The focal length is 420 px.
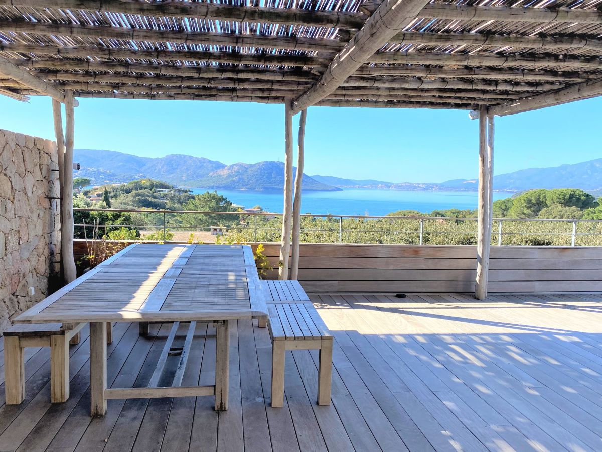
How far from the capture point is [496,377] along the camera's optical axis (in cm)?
283

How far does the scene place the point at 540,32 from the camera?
2.78m

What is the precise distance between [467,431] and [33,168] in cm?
412

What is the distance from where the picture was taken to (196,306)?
6.82 ft

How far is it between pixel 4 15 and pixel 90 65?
874mm

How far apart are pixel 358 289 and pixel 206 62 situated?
312 centimetres

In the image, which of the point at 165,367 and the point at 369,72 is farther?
the point at 369,72

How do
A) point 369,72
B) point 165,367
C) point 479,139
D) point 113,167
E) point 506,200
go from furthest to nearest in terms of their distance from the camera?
1. point 113,167
2. point 506,200
3. point 479,139
4. point 369,72
5. point 165,367

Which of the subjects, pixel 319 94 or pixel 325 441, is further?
pixel 319 94

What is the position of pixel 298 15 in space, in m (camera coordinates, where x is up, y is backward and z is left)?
(1.21, -2.42, 0.01)

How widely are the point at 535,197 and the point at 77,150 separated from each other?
82.4 ft

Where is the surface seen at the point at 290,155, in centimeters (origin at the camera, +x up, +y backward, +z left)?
(78, -468, 11)

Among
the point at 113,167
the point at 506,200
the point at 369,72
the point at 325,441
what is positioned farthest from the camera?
the point at 113,167

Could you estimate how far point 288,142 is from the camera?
4.63m

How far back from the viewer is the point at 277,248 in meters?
5.04

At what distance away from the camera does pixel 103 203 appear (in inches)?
597

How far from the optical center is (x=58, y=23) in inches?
107

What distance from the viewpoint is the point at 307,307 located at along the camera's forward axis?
2.93 m

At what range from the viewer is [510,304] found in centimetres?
486

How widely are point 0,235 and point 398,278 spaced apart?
4.09 meters

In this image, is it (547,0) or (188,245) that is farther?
(188,245)

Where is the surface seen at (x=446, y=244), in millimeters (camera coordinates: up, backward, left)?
(-243, -5390, -1880)

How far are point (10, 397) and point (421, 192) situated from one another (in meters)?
39.9
